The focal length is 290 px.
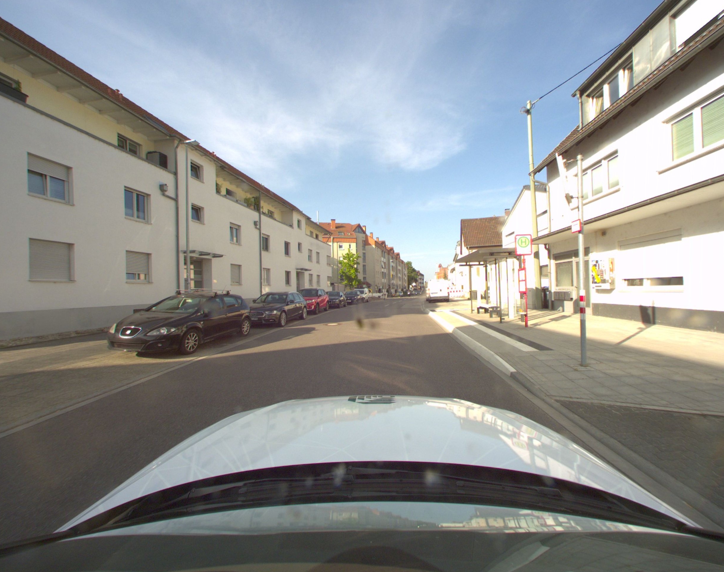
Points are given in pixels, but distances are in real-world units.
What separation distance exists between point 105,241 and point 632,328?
18.2 m

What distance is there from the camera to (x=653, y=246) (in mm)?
8058

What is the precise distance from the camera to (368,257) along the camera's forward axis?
2628 inches

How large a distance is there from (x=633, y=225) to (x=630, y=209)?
174cm

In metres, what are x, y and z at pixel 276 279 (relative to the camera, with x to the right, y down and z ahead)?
(-7.35, -0.56, 25.00)

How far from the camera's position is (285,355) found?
668 cm

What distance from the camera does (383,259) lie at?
76.3m

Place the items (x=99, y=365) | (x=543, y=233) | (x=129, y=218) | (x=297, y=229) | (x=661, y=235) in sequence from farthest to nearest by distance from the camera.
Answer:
1. (x=297, y=229)
2. (x=543, y=233)
3. (x=129, y=218)
4. (x=661, y=235)
5. (x=99, y=365)

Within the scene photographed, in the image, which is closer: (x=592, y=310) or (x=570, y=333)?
(x=570, y=333)

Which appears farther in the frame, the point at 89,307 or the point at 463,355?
the point at 89,307

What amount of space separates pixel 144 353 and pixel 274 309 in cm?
508

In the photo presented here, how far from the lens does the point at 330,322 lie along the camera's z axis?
522 inches

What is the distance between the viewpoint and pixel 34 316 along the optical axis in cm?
955

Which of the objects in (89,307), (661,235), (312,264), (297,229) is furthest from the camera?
(312,264)

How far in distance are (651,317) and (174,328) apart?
1271 centimetres

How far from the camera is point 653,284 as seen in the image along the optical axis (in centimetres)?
814

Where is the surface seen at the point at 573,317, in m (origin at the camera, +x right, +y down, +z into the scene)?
(7.59, 1.10, 10.12)

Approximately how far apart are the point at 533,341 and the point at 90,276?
15116mm

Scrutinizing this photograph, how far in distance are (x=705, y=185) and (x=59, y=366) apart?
13441mm

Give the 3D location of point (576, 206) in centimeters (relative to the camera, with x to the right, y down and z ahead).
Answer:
(834, -303, 1098)

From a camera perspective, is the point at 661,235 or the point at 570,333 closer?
the point at 570,333

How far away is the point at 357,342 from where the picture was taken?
26.2 ft

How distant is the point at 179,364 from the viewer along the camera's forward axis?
20.4 feet
